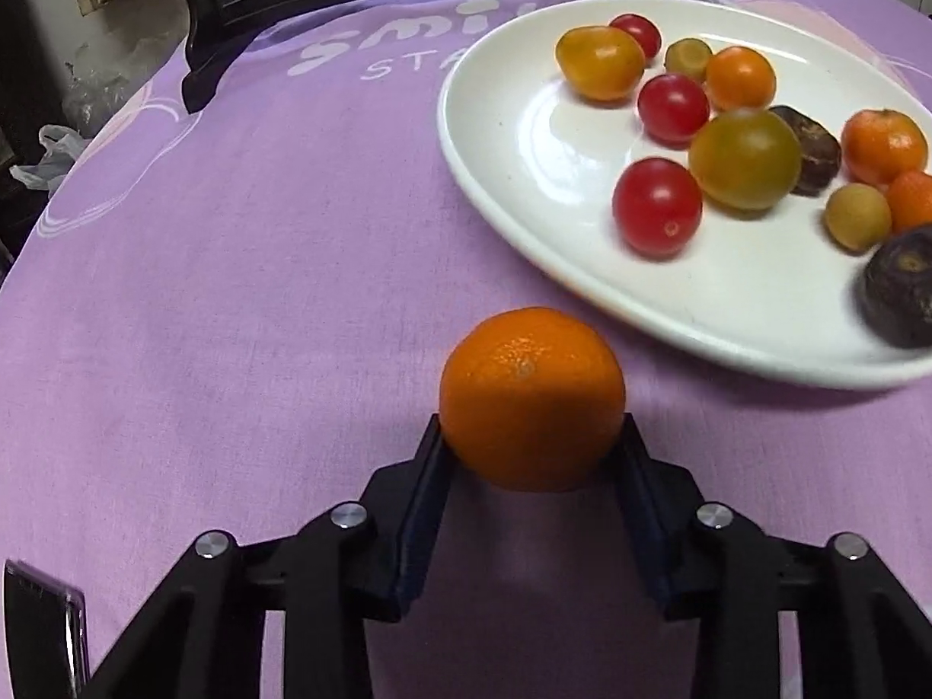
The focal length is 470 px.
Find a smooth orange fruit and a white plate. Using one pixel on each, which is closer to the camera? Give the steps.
Smooth orange fruit: pixel (534, 387), depth ≈ 9.8 cm
White plate: pixel (758, 297), depth ≈ 14.3 cm
Depths: 9.8 < 14.3
Closer: smooth orange fruit
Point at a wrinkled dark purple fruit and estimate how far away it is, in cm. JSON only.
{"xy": [919, 283], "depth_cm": 10.5}
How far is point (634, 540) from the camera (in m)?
0.087
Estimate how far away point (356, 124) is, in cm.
20.8
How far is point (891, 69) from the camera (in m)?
0.237
